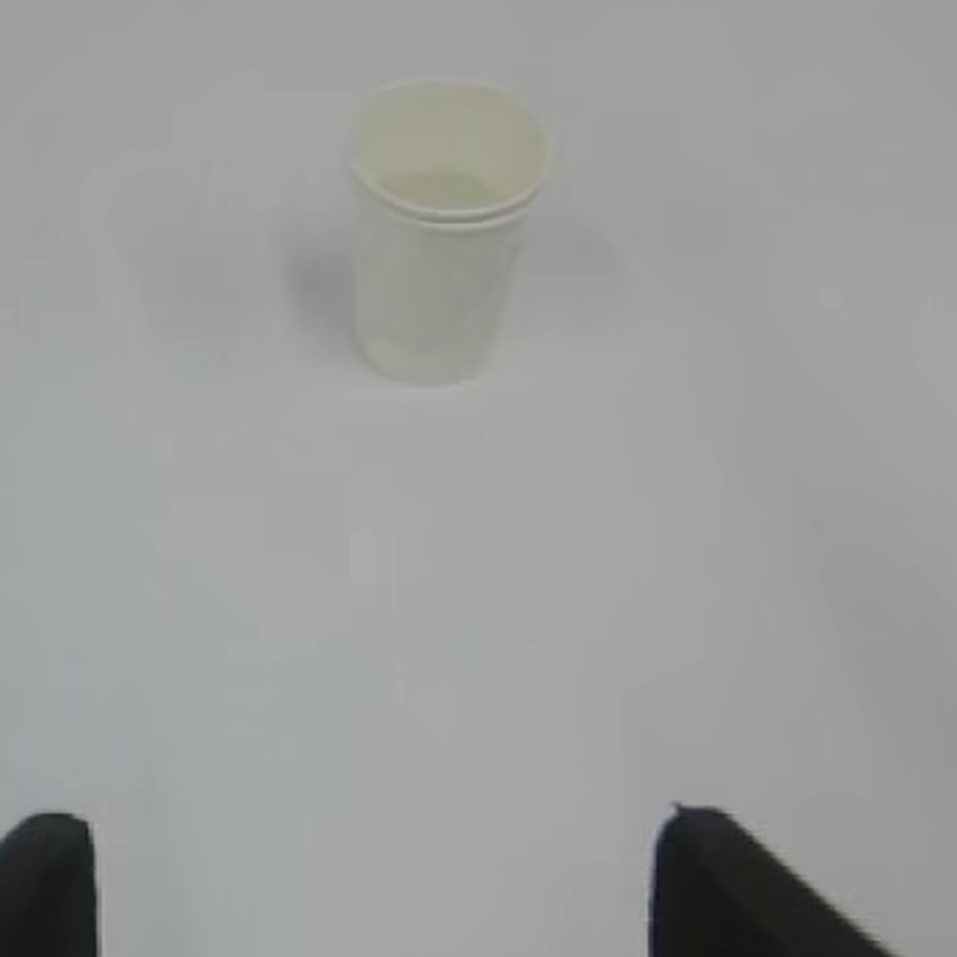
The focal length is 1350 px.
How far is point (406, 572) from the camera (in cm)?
45.0
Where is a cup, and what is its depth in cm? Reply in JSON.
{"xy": [450, 158], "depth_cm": 47.9}
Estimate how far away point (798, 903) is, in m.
0.099
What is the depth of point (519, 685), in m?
0.425
